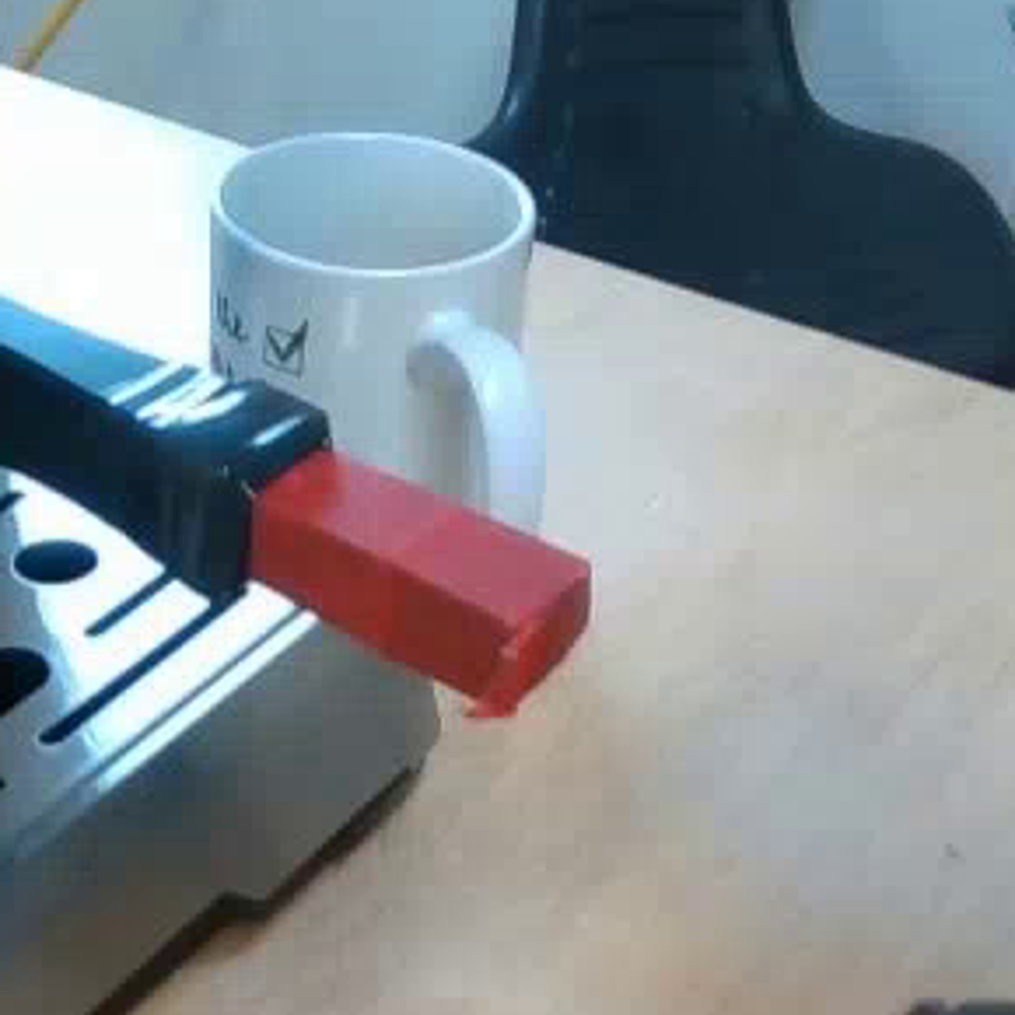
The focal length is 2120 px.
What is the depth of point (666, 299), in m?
0.694
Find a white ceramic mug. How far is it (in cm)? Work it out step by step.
Location: (362, 313)
Endpoints: (215, 332), (519, 332)
Apparent size = 519 − 215 = 304 px
Physical size ≈ 7.5 cm
Distance = focal length × physical size ÷ apparent size = 2120 × 7.5 ÷ 304 = 52.3 cm
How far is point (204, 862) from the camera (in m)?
0.419
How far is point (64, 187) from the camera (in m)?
0.740
